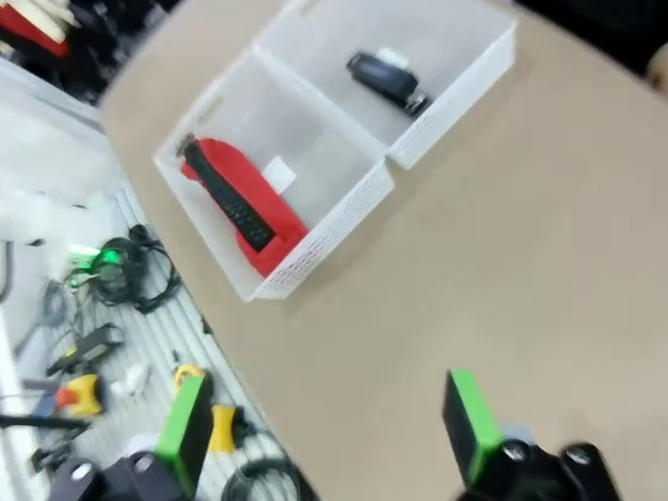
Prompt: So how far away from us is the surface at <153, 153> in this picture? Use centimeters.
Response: approx. 71.3 centimeters

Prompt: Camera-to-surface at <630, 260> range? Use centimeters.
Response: approx. 36.5 centimeters

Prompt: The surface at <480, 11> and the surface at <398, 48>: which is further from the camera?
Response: the surface at <398, 48>

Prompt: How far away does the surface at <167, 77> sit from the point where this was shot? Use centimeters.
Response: approx. 75.8 centimeters

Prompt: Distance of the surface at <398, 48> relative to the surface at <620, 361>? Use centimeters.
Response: approx. 45.9 centimeters

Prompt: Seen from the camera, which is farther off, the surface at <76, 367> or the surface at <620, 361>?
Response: the surface at <76, 367>

